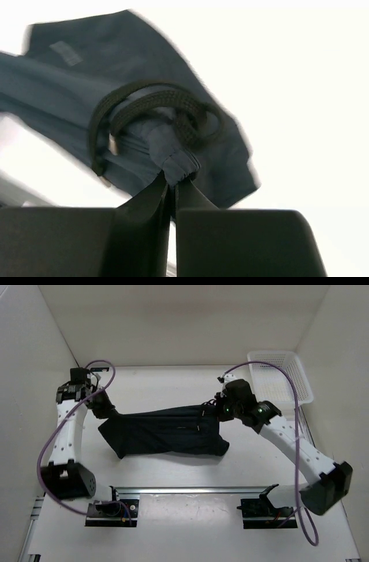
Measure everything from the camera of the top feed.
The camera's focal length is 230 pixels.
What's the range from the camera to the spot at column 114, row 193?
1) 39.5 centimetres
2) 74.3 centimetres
1)
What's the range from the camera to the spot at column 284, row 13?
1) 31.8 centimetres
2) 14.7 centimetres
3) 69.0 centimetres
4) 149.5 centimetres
1)
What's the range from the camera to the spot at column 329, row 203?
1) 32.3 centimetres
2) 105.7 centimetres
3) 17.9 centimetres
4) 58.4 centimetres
1)
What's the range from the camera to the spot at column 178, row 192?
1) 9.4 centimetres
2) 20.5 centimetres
1)
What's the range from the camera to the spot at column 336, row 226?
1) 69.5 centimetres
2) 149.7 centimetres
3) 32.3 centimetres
3)
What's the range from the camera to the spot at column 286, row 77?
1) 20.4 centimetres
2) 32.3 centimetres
2)
